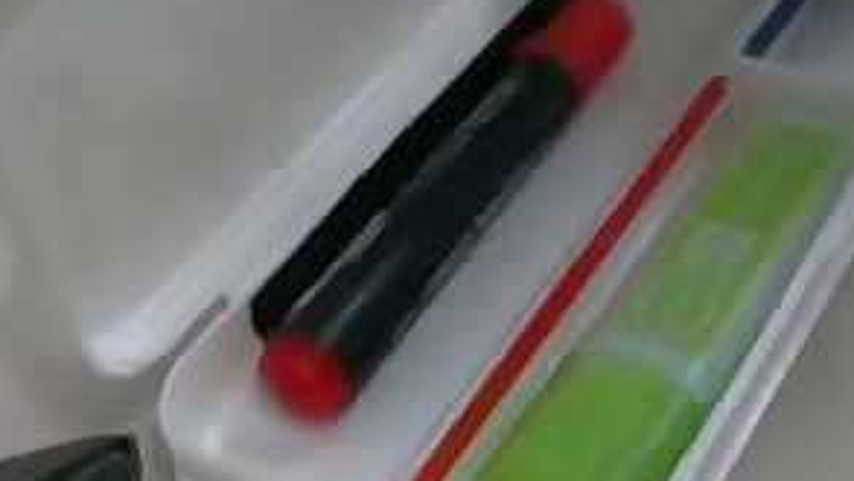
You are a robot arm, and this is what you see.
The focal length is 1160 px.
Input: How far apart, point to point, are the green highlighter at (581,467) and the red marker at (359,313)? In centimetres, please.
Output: 4.9 cm.
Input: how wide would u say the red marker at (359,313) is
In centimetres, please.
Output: 1.6 cm.
